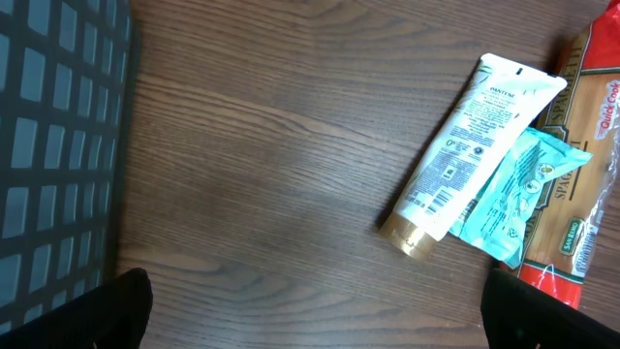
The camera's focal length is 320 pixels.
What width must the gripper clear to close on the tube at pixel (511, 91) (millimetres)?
61

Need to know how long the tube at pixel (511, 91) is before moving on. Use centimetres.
21

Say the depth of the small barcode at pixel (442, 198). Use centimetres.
27

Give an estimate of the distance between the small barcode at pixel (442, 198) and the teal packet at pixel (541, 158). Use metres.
0.10

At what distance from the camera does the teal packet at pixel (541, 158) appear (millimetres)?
278

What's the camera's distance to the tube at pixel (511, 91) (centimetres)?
29

